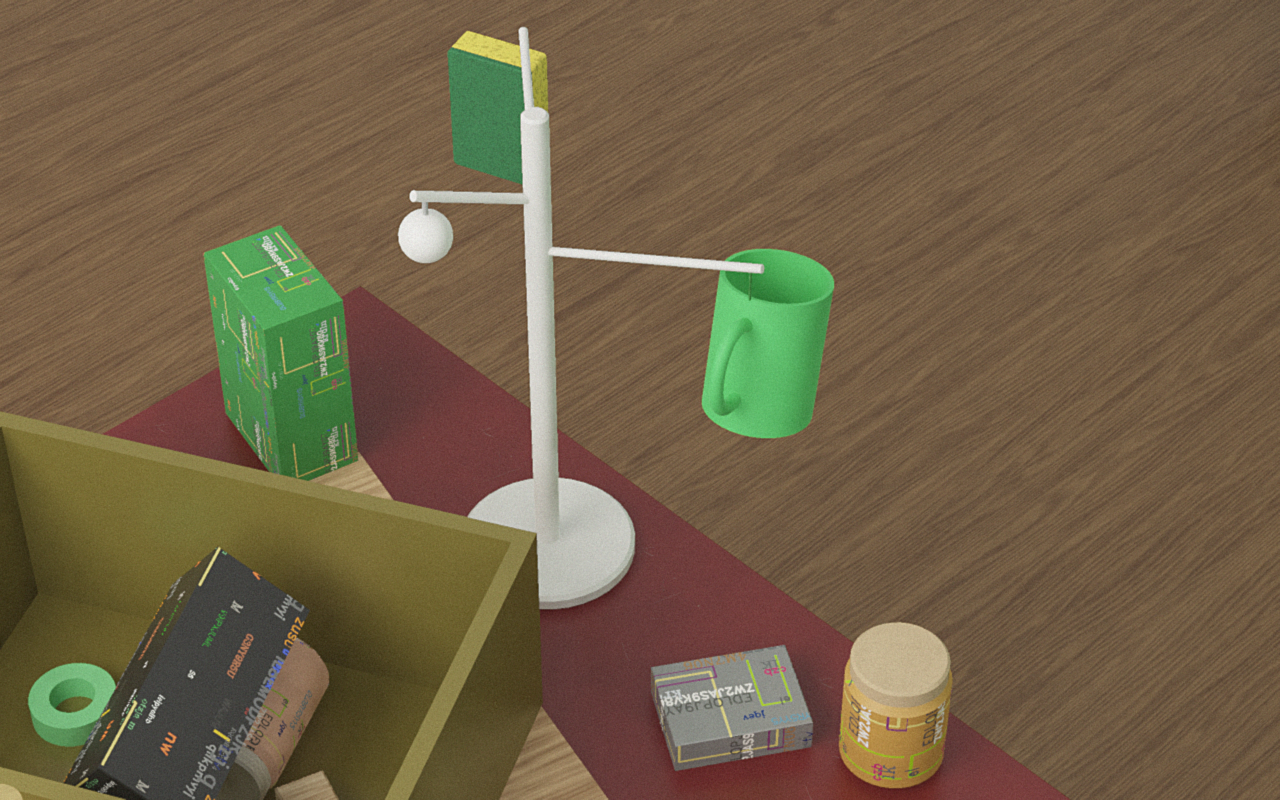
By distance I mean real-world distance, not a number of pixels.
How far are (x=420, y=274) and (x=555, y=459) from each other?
157.5 centimetres

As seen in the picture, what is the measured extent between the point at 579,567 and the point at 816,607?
110.3 centimetres

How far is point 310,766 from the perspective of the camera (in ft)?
5.922

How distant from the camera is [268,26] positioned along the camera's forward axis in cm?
386.7

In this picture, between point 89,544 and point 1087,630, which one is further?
point 1087,630

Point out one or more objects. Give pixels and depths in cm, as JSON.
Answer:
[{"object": "mug", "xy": [767, 344], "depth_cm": 173.0}]

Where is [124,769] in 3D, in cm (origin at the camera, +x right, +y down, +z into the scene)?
(-31.7, 22.8, 161.7)

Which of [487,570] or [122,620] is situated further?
[122,620]

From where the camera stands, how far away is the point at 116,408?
10.660 ft

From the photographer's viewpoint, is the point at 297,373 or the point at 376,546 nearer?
the point at 376,546

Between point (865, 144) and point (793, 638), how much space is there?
1844 millimetres

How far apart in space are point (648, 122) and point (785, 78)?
224 millimetres

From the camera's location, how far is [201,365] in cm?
330.9

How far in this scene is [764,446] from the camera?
10.501 feet

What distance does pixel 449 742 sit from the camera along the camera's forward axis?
1.635 m

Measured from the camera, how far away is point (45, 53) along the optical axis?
3815 millimetres

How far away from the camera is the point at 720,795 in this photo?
1.793 meters

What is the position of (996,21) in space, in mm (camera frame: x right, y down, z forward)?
(527, -560, 3881)
